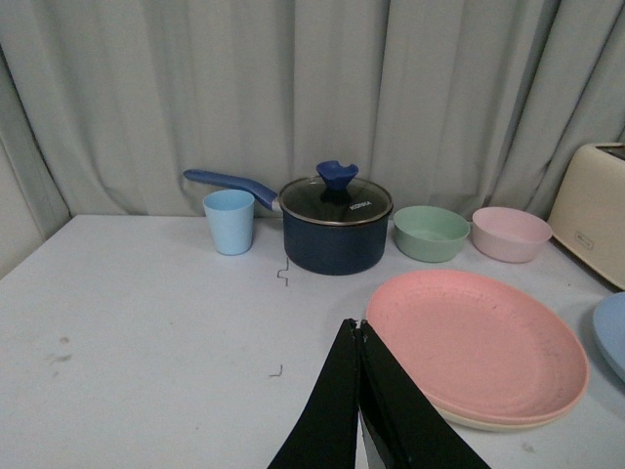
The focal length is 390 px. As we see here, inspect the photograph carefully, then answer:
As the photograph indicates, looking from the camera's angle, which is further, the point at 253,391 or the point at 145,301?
the point at 145,301

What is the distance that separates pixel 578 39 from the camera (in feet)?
1.732

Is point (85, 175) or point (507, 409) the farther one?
point (85, 175)

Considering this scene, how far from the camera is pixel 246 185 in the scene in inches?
23.93

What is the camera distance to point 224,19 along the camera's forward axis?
506 millimetres

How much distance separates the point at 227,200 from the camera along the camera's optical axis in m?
0.608

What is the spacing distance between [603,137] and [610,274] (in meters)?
0.220

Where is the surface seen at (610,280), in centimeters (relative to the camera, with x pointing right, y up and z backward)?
(42.0, -5.7, -54.3)

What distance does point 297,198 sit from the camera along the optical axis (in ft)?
1.848

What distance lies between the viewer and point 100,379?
40.0 cm

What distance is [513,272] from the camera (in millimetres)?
585

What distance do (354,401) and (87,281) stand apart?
57.2cm

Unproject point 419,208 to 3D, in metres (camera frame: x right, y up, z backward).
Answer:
(0.183, 0.054, -0.664)

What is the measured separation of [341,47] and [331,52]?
1.5cm

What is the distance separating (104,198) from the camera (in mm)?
677

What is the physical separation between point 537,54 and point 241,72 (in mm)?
428

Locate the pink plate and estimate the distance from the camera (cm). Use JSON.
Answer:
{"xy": [479, 342], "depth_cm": 44.2}
